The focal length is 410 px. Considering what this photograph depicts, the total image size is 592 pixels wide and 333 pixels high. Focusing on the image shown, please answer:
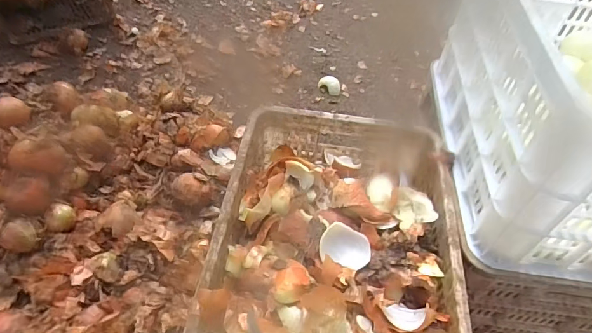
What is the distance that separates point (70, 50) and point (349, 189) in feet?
3.812

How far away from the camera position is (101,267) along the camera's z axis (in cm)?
79.4

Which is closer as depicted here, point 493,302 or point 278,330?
point 278,330

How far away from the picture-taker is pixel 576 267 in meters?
0.598

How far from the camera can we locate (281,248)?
638mm

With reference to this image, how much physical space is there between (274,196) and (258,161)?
18.1 centimetres

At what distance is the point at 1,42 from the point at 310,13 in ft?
3.644

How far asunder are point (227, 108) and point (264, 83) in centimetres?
15.7

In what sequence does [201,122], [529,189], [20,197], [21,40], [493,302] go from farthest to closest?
[21,40], [201,122], [20,197], [493,302], [529,189]

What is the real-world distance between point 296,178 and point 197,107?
0.598 meters

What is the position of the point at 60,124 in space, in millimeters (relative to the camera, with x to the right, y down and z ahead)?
(-591, -104, 1034)

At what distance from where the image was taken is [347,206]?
647mm

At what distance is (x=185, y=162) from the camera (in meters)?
1.016

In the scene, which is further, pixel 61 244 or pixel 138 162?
pixel 138 162

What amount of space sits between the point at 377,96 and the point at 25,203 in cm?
97.8

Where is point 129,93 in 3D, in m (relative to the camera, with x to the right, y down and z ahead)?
(-0.508, -0.223, 1.254)

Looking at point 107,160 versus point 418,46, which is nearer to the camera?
point 107,160

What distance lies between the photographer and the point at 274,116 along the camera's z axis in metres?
0.796

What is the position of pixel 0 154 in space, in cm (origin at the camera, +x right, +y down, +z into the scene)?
(-62.7, -2.5, 87.6)

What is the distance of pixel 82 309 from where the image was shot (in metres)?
0.734

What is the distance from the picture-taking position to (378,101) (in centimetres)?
128.7

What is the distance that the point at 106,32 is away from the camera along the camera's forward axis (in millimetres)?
1463

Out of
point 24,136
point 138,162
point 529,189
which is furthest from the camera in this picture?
point 138,162
